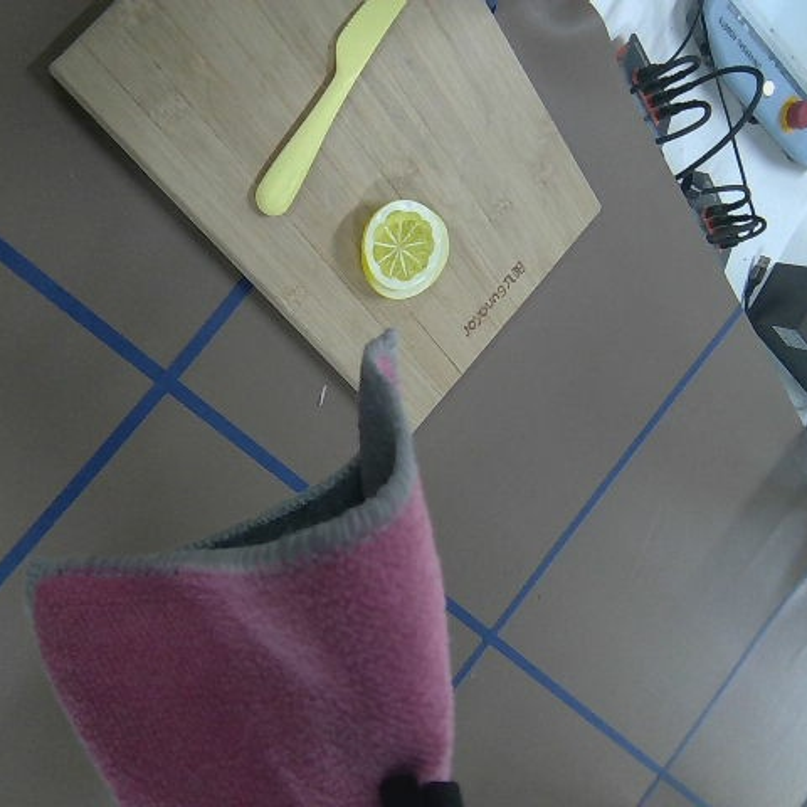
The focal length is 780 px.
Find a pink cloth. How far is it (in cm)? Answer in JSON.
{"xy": [261, 673], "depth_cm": 16.5}
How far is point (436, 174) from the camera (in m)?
0.527
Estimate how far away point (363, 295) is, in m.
0.524
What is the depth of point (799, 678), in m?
1.037
